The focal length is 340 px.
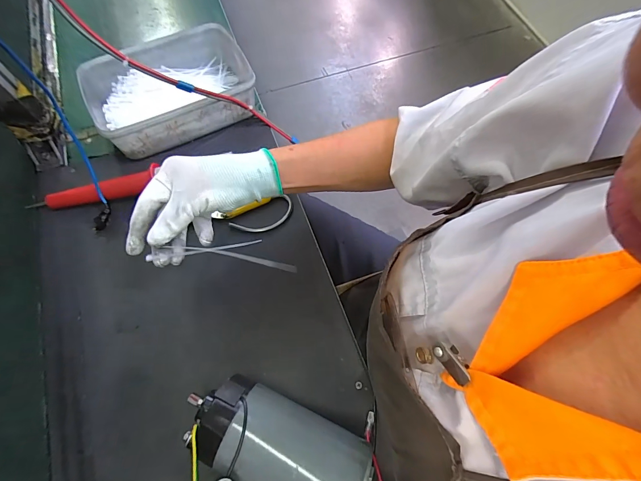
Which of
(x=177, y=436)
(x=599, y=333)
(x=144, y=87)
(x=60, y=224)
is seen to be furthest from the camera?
(x=144, y=87)

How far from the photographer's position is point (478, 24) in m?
1.730

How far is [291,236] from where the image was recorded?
45.3 centimetres

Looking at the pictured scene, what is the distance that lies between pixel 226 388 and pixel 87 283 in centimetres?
24.2

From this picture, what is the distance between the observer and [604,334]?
5.84 inches

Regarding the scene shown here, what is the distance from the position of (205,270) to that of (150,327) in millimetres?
91

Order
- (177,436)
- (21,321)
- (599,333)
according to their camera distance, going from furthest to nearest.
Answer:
(21,321), (177,436), (599,333)

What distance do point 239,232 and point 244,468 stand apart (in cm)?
26.0

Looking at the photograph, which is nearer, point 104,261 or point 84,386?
point 84,386

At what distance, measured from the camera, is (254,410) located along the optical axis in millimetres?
308

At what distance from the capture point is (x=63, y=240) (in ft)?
1.448

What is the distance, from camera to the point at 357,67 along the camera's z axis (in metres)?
1.594

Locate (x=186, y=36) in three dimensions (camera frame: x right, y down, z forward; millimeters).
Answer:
(-204, -311, 513)

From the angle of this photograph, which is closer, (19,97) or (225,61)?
(19,97)

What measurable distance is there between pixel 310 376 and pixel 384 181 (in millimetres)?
244

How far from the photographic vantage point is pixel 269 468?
11.31 inches

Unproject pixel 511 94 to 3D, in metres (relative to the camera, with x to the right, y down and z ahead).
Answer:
(0.134, -0.102, 0.236)

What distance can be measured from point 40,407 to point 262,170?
35.4cm

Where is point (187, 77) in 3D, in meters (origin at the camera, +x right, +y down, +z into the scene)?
(-0.212, -0.259, 0.534)

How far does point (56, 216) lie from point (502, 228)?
528mm

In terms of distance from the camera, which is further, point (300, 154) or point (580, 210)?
point (300, 154)

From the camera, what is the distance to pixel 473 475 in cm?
17.5

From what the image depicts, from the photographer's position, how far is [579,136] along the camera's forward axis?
0.566 feet
